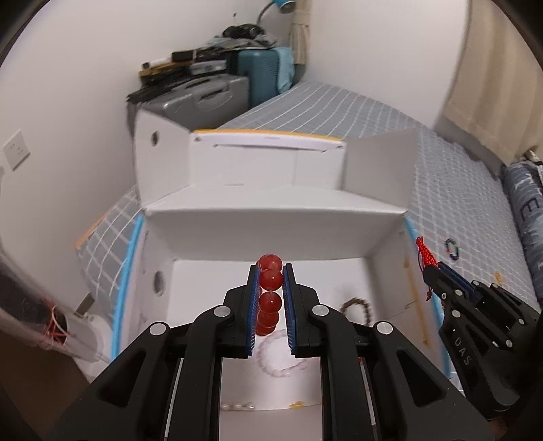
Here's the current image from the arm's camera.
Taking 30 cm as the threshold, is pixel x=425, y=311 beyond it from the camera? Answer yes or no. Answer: No
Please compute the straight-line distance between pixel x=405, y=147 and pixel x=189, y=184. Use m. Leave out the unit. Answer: 0.409
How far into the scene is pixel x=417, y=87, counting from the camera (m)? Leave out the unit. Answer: 0.741
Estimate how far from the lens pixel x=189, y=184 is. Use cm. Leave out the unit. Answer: 41.9
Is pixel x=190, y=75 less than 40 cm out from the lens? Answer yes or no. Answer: No
